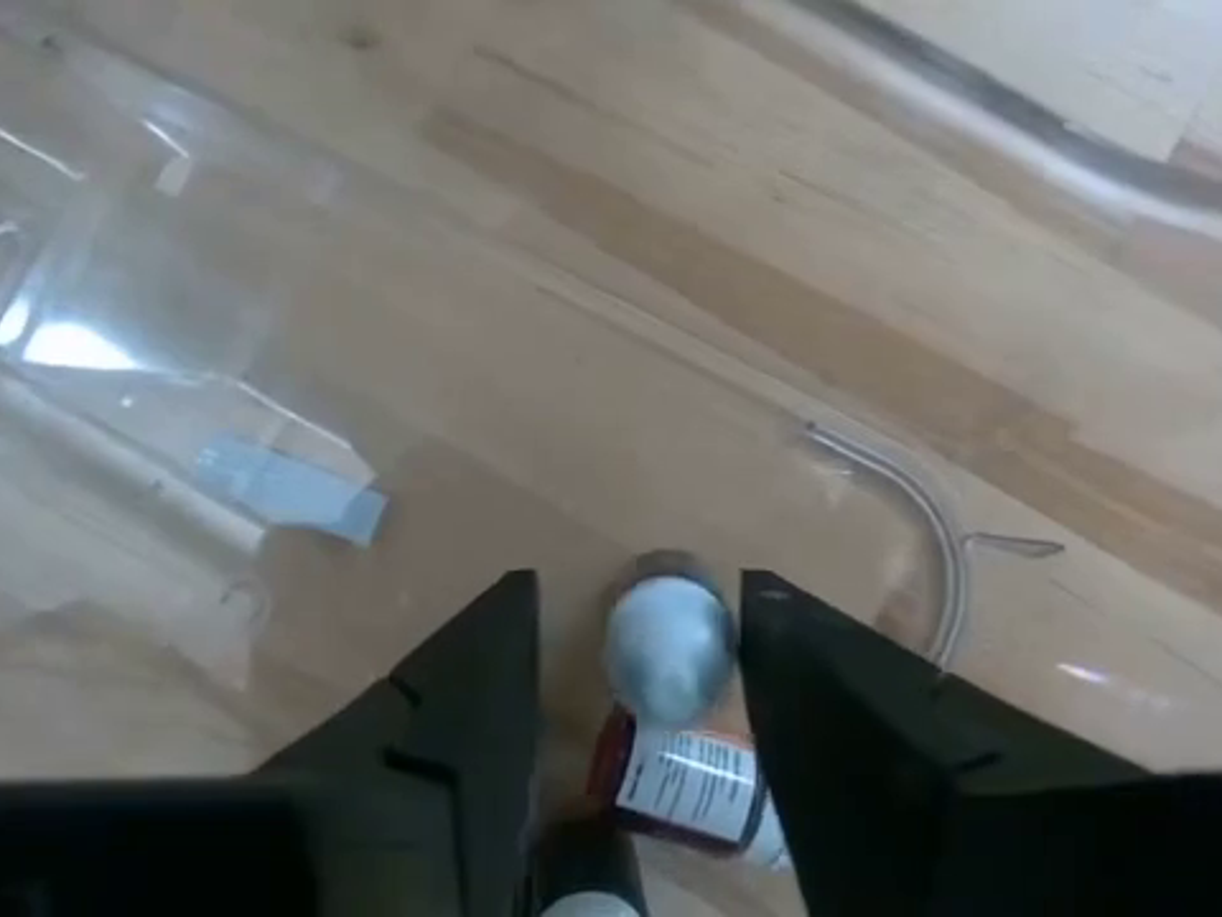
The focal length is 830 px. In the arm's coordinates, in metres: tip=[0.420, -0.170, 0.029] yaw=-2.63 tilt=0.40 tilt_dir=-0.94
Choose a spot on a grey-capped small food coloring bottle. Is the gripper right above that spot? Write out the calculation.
Grey-capped small food coloring bottle: pixel (668, 635)
Going straight down, the gripper lands at: (643, 582)
Gap right in the picture ≈ 0.003 m
Gap up in the picture ≈ -0.006 m
Picture right, in the arm's axes = (cos(yaw), sin(yaw)) = (cos(-2.63), sin(-2.63)) = (-0.872, -0.490)
Picture up, in the arm's axes = (-sin(yaw), cos(yaw)) = (0.490, -0.872)
Move = gap right * picture right + gap up * picture up = 0.003 * (-0.872, -0.490) + (-0.006) * (0.490, -0.872) = (-0.006, 0.004) m
New position = tip + move = (0.420, -0.170) + (-0.006, 0.004) = (0.414, -0.166) m
Distance to move = sqrt((-0.006)^2 + 0.004^2) = 0.007 m
Lined up (within 0.02 m)? 0.007 < 0.02, so yes
